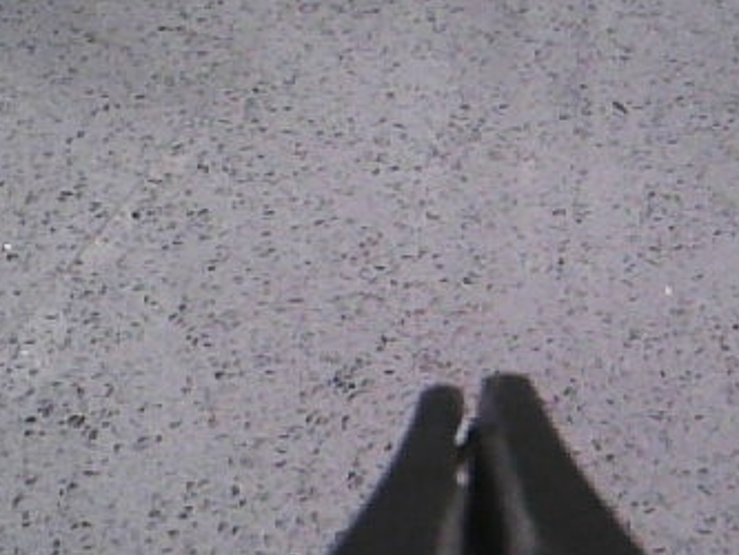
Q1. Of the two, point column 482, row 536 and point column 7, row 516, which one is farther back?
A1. point column 7, row 516

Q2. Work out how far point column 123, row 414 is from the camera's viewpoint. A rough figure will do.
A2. around 11 inches

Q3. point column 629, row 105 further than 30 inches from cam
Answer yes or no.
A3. no

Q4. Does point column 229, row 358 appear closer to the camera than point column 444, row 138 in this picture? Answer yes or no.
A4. yes

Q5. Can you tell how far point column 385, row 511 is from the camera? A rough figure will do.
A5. around 3 inches

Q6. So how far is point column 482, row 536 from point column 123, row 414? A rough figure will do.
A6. around 8 inches

